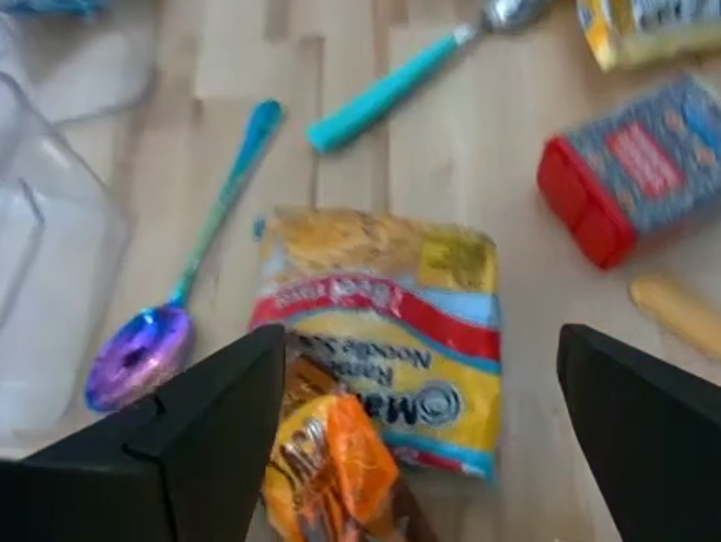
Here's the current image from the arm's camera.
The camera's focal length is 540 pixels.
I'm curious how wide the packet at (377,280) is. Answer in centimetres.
Approx. 11.2 cm.
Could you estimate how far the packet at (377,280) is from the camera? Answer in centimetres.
Approx. 24.1 cm.
